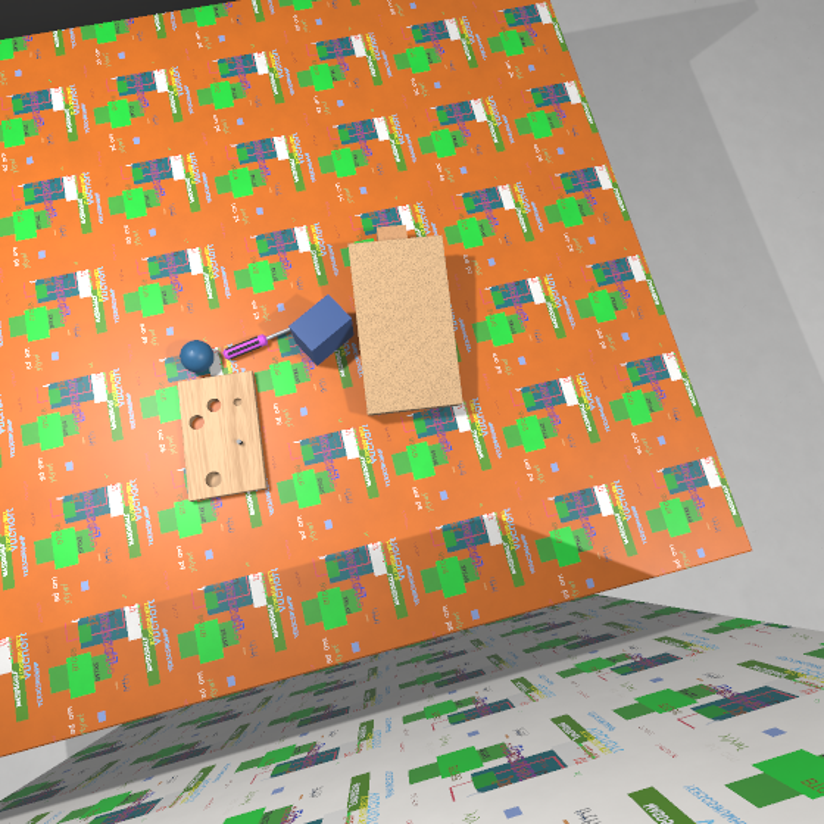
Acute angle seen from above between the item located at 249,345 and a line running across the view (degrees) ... 25
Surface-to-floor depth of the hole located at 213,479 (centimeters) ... 1.1
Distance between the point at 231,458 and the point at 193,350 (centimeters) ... 14.6
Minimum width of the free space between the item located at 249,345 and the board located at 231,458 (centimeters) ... 2.1
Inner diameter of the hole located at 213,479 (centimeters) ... 2.0
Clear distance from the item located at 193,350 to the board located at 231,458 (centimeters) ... 0.8
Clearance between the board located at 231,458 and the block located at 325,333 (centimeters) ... 7.0
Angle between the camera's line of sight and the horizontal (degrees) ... 76
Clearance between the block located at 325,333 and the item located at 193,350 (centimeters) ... 10.6
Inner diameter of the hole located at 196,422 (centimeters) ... 2.0
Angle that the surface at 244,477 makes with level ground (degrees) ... 0
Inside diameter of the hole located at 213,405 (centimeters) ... 1.9
